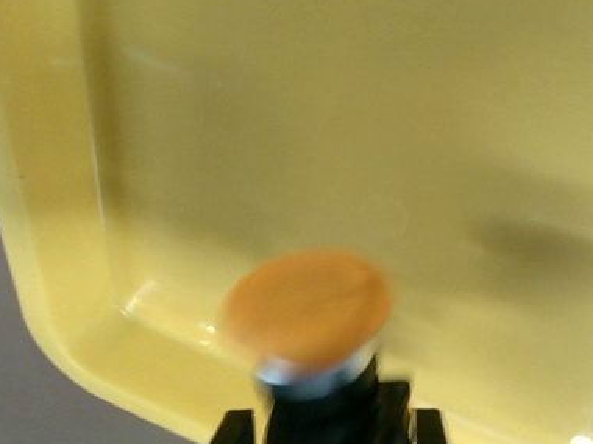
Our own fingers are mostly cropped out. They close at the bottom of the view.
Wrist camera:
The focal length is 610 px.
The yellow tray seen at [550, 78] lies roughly 11.2 cm from the fingertips.
